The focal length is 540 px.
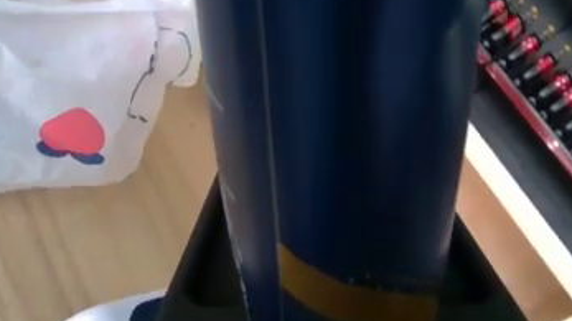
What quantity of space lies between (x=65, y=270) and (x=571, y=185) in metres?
1.917

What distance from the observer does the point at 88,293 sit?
0.748 feet

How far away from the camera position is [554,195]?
1856mm

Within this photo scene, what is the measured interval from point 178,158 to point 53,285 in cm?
15.7

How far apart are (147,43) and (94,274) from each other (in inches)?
4.29

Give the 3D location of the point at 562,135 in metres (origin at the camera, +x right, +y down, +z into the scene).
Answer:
(0.885, -0.078, 1.730)

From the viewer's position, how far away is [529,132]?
1.906 metres

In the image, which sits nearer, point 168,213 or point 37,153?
point 37,153

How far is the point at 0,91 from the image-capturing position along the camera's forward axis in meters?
0.206

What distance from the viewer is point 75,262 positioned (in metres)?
0.236

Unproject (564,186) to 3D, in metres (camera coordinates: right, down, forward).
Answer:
(0.946, 0.091, 1.836)

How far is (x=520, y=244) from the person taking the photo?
437 mm

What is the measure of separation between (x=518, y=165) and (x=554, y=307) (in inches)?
64.56

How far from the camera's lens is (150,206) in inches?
12.03

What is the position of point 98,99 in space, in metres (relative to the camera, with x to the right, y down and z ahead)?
(-0.081, -0.026, 0.231)

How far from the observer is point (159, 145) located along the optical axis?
0.355m

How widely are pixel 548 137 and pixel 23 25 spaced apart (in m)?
1.747

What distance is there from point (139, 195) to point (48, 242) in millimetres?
77

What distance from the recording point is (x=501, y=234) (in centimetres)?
45.0

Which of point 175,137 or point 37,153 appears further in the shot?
point 175,137
